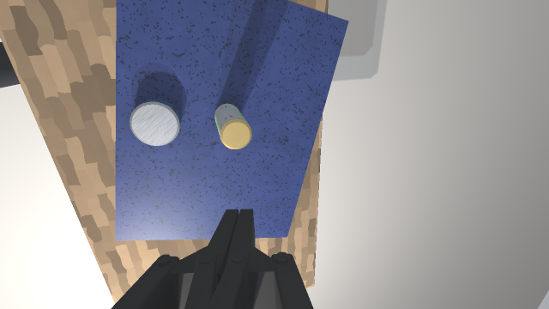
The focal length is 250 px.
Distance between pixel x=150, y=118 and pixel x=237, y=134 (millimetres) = 174
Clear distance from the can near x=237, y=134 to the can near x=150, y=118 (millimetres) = 67
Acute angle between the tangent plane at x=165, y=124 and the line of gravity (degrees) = 90
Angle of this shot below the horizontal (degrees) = 62
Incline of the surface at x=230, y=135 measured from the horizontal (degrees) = 0
